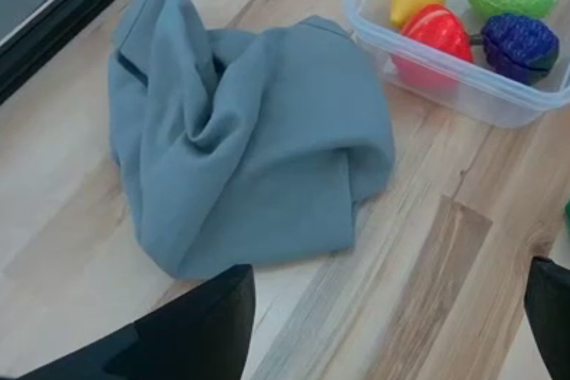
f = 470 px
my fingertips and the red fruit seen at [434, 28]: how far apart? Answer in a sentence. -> The distance from the fingertips to the red fruit seen at [434, 28] is 271 millimetres.
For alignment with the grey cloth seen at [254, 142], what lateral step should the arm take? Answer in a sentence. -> Seen from the wrist camera, the grey cloth seen at [254, 142] is offset from the fingertips by 66 millimetres left.
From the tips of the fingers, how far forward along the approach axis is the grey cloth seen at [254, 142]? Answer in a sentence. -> The approach-axis offset between the TCP and the grey cloth seen at [254, 142] is 190 millimetres.
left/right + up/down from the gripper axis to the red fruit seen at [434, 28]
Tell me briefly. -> You'd move 53 millimetres right and 57 millimetres up.
